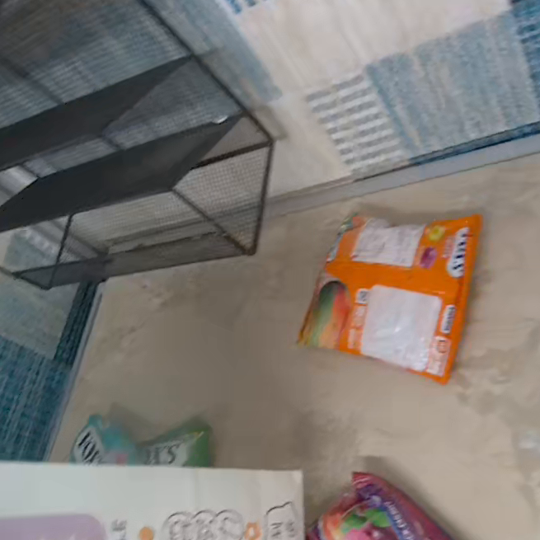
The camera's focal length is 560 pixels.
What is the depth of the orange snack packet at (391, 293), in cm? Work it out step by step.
Physical size: about 11.0 cm
Edge pixels: (374, 358), (410, 225)
Size in the image = sqrt((410 - 374)^2 + (358 - 225)^2) = 138 px
Depth = focal length * physical size / size in the image = 560 * 11.0 / 138 = 44.6 cm
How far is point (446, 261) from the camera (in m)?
0.456
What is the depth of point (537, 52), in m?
0.453
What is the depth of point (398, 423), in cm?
45.4
